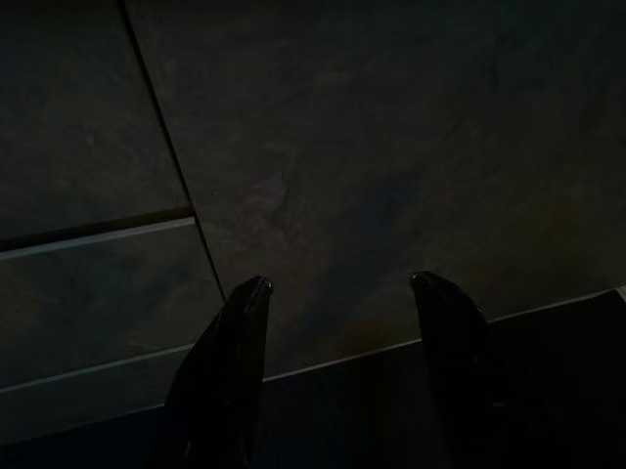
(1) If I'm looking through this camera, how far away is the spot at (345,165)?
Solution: 10.9 in
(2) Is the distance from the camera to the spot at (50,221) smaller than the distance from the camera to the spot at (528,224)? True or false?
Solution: true
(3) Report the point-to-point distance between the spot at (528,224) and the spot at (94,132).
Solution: 14.1 in
